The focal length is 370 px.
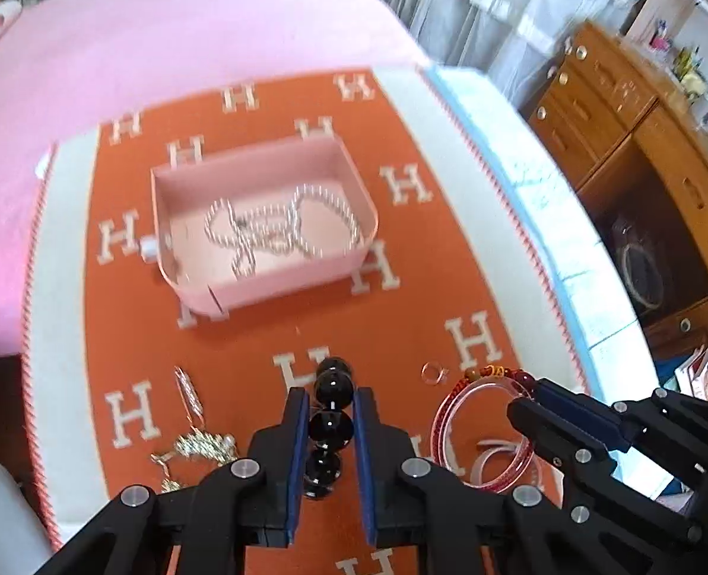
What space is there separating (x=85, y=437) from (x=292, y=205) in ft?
0.93

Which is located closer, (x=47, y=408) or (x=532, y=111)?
(x=47, y=408)

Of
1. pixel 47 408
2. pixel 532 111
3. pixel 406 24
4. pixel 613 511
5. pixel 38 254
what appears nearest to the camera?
pixel 613 511

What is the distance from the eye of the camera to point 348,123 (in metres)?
0.40

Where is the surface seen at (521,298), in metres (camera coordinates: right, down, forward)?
(0.166, 0.010, 0.335)

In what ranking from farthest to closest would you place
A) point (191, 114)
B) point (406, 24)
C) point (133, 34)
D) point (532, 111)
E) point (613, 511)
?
1. point (406, 24)
2. point (532, 111)
3. point (133, 34)
4. point (191, 114)
5. point (613, 511)

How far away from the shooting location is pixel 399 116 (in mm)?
416

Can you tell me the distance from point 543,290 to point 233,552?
1.202 feet

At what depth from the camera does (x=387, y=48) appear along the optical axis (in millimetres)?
700

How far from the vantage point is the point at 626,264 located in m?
0.95

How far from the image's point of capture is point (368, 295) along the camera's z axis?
313mm

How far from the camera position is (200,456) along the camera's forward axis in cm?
23.9

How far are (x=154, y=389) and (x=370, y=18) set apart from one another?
0.96 meters

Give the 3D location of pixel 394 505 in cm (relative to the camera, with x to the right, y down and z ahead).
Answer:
(1.0, 5.0, 7.4)

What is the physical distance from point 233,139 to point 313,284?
20.0 cm

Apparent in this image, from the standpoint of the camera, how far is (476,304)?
32.4 cm

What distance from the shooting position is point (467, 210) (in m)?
0.37

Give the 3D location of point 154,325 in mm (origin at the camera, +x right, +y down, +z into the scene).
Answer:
(-168, 31, 274)

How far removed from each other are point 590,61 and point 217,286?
119.0 centimetres

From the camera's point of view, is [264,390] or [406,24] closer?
[264,390]

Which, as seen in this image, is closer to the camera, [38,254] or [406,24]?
[38,254]

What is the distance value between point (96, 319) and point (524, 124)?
0.59 m

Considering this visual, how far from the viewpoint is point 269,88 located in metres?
0.41
